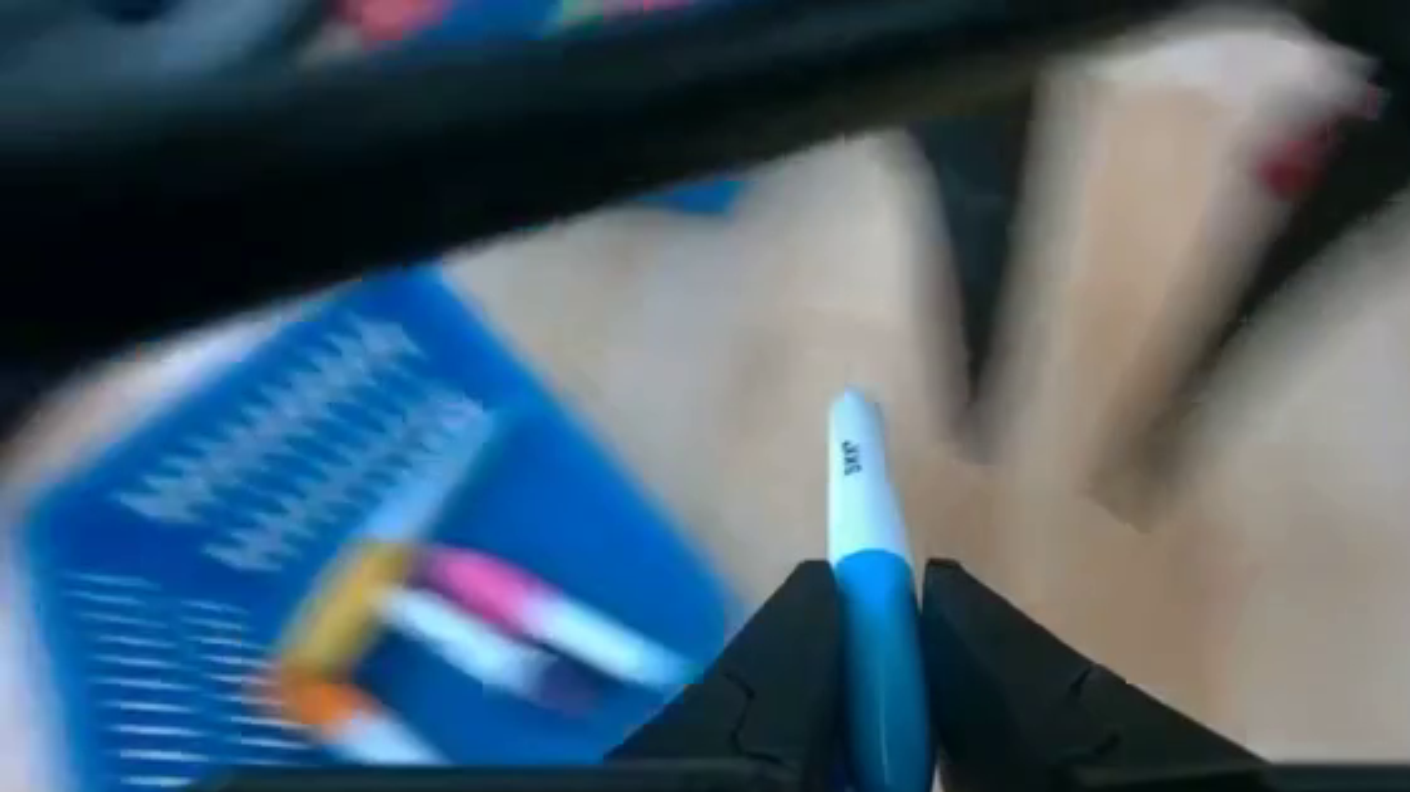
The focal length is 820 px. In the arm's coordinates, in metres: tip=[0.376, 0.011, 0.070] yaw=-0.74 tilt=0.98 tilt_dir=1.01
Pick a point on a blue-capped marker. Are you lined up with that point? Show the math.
Blue-capped marker: pixel (868, 551)
Where the gripper would land if it went straight down: (884, 602)
Gap right in the image ~ 0.001 m
Gap up in the image ~ 0.001 m
Image right, in the arm's axes = (cos(yaw), sin(yaw)) = (cos(-0.74), sin(-0.74)) = (0.738, -0.674)
Image up, in the arm's axes = (-sin(yaw), cos(yaw)) = (0.674, 0.738)
Move = gap right * image right + gap up * image up = 0.001 * (0.738, -0.674) + 0.001 * (0.674, 0.738) = (0.001, 0.000) m
New position = tip + move = (0.376, 0.011) + (0.001, 0.000) = (0.377, 0.011) m
Distance to move = sqrt(0.001**2 + 0.000**2) = 0.001 m
Lined up (within 0.02 m)? 0.001 < 0.02, so yes
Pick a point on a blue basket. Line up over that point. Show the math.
Blue basket: pixel (169, 574)
Where the gripper would land if it went straight down: (884, 602)
Gap right in the image ~ -0.186 m
Gap up in the image ~ 0.045 m
Image right, in the arm's axes = (cos(yaw), sin(yaw)) = (cos(-0.74), sin(-0.74)) = (0.738, -0.674)
Image up, in the arm's axes = (-sin(yaw), cos(yaw)) = (0.674, 0.738)
Move = gap right * image right + gap up * image up = -0.186 * (0.738, -0.674) + 0.045 * (0.674, 0.738) = (-0.107, 0.159) m
New position = tip + move = (0.376, 0.011) + (-0.107, 0.159) = (0.269, 0.170) m
Distance to move = sqrt((-0.107)**2 + 0.159**2) = 0.192 m
Lined up already (within 0.02 m)? 0.192 >= 0.02, so no
